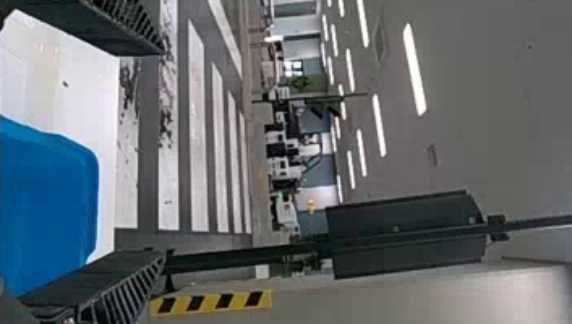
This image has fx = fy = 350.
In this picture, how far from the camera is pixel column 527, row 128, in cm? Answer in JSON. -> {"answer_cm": 247}
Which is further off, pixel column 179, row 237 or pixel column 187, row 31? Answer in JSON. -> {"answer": "pixel column 187, row 31"}
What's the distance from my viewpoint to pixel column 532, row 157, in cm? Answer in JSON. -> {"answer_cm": 244}
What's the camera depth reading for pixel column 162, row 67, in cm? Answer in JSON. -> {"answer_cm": 292}
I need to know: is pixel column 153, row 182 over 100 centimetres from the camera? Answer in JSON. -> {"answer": true}
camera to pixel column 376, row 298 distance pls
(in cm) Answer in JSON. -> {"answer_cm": 217}
